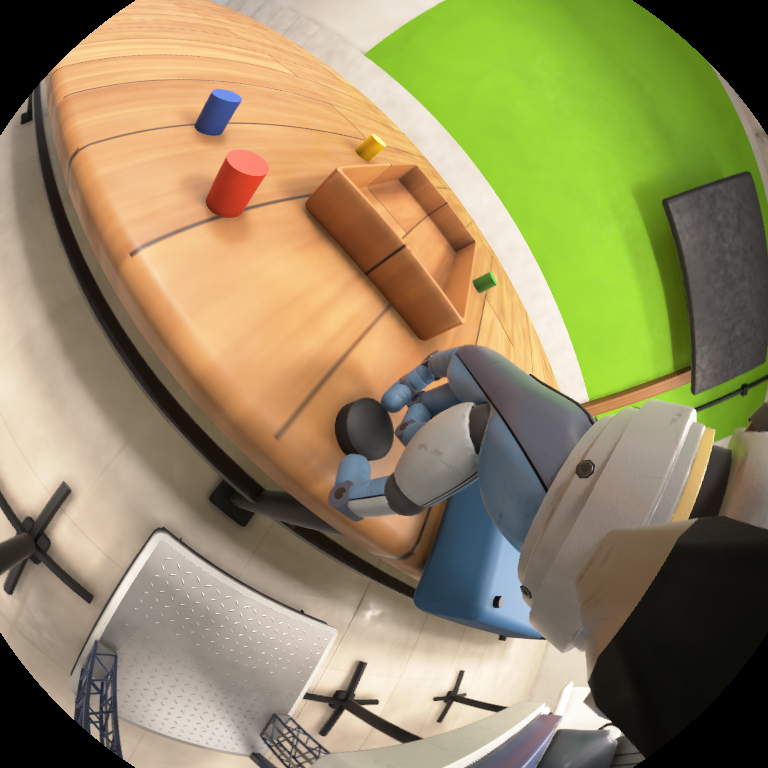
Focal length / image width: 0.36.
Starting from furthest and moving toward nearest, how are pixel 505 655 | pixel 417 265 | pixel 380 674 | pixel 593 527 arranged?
pixel 505 655 → pixel 380 674 → pixel 417 265 → pixel 593 527

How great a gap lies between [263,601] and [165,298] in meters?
0.74

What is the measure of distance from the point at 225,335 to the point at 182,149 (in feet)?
0.52

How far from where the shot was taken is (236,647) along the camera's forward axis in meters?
0.38

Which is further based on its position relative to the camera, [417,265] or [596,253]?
[596,253]

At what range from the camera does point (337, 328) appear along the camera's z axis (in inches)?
6.78

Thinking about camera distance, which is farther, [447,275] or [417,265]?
[447,275]

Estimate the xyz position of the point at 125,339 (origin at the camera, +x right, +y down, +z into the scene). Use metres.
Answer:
(-0.526, -0.091, 0.381)

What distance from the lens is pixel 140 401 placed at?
0.57m

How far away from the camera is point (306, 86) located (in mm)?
277

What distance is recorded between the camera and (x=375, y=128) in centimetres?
41.8

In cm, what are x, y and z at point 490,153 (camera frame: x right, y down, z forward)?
(63.2, -136.7, 114.4)

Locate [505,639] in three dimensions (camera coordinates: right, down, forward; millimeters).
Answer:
(1045, 2197, 1474)

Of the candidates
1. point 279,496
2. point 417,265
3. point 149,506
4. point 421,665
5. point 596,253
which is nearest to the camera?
point 417,265

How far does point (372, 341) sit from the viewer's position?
0.19 meters

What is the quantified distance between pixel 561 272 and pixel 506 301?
129.4 cm

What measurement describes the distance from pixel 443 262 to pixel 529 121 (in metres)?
1.64

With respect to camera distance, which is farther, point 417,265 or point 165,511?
point 165,511

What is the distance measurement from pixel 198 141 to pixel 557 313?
2038mm

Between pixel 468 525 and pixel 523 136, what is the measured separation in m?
1.89

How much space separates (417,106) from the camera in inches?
42.19

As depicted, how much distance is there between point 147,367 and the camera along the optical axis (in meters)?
0.41

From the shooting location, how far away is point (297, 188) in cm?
18.3
